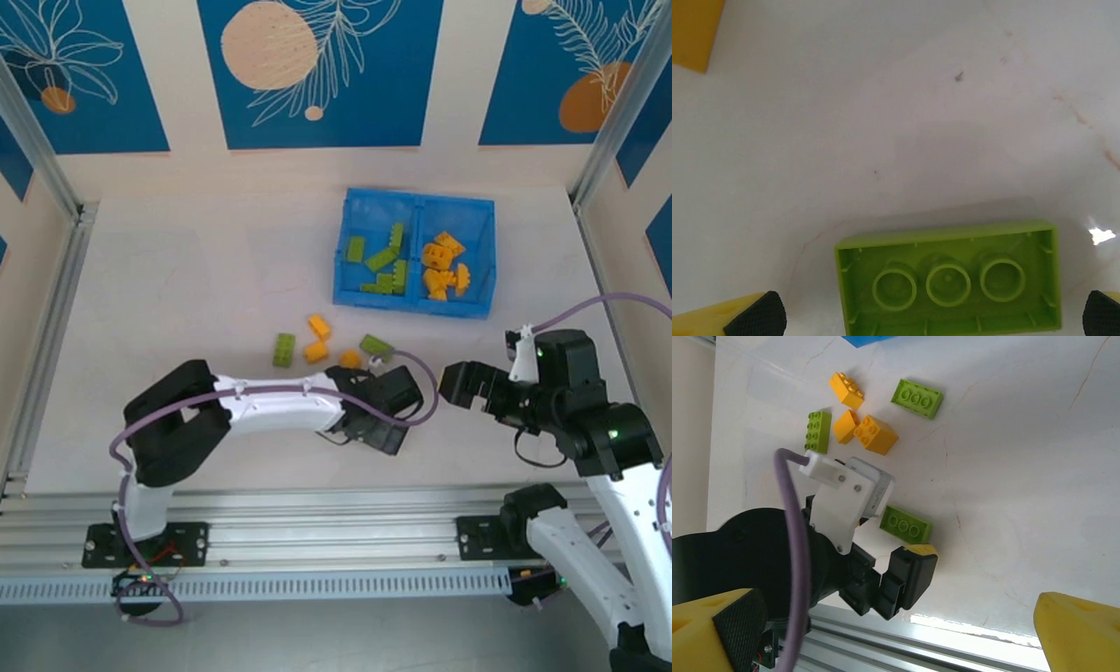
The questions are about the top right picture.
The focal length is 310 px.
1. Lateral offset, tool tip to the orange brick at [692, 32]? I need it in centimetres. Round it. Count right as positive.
-7
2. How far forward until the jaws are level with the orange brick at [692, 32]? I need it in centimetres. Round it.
3
